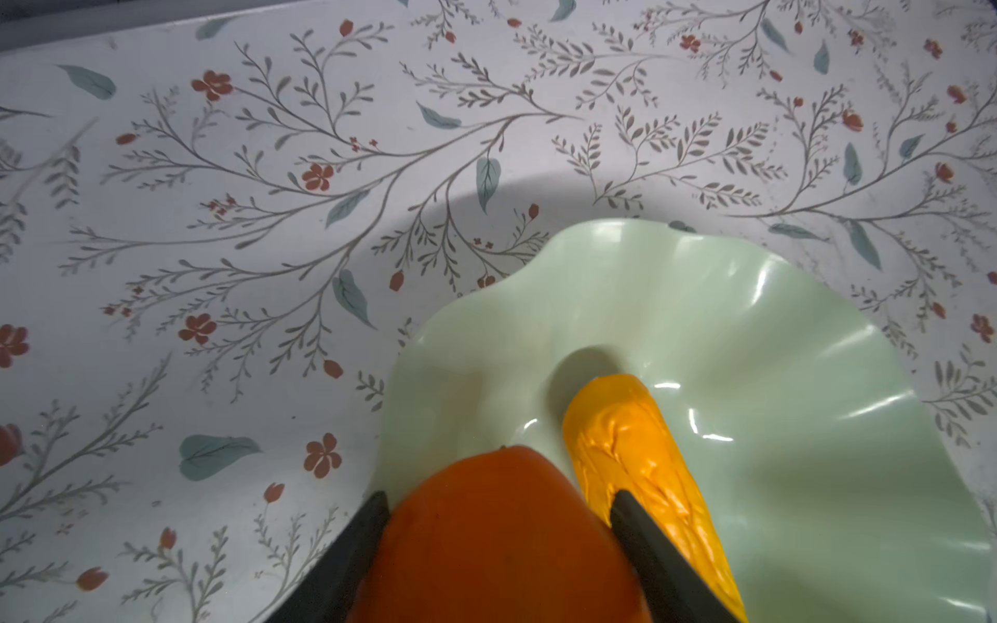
1. Pretend the robot grabs the fruit bowl seen at x=756, y=334 and brings it to the big orange seen at x=501, y=539. Does the gripper carry it left or right in the frame?
left
2. To get the fruit bowl seen at x=756, y=334 onto the long yellow fruit seen at x=636, y=458, is the required image direction down or up?
down
3. With the big orange seen at x=501, y=539 as the reference, is the fruit bowl seen at x=756, y=334 down or up on screen?
up
4. Judging by the picture, is the gripper right of the long yellow fruit seen at x=636, y=458 or left of it?
left
5. With the long yellow fruit seen at x=636, y=458 as the destination, does the big orange seen at x=501, y=539 travel closer to the camera or farther from the camera?
farther
6. With the big orange seen at x=501, y=539 as the destination, does the fruit bowl seen at x=756, y=334 travel closer to the camera or farther from the camera?
closer
